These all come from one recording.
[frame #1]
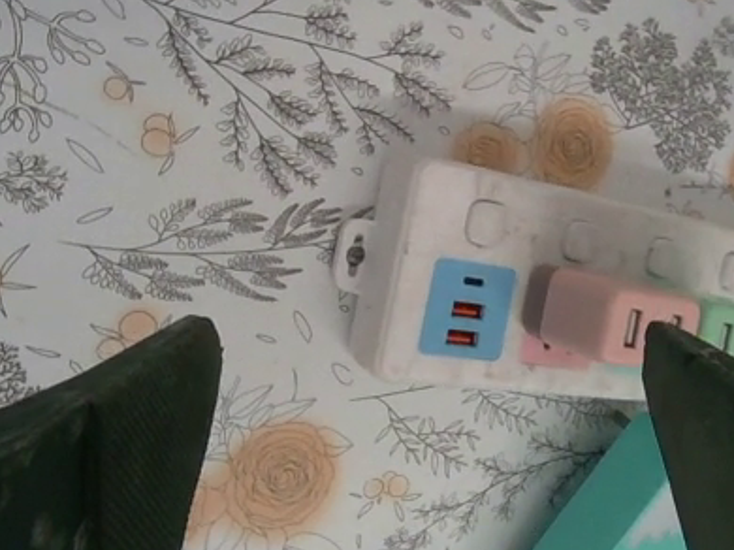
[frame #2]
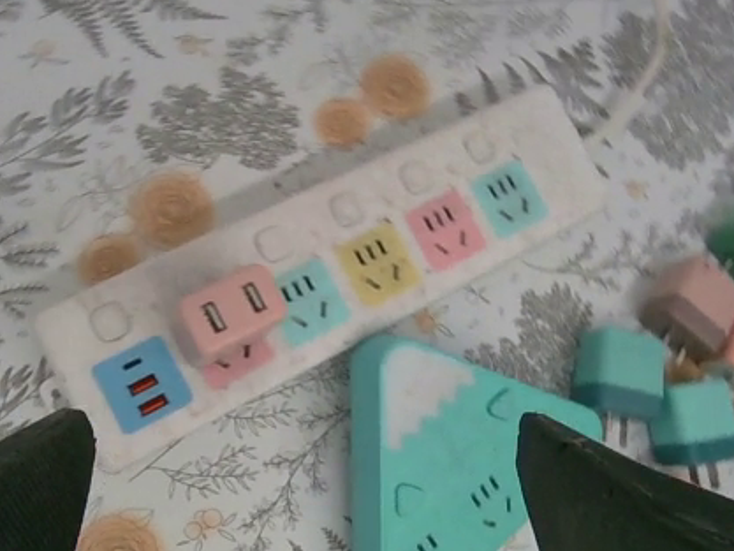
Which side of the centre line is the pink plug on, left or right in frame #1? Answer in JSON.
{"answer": "right"}
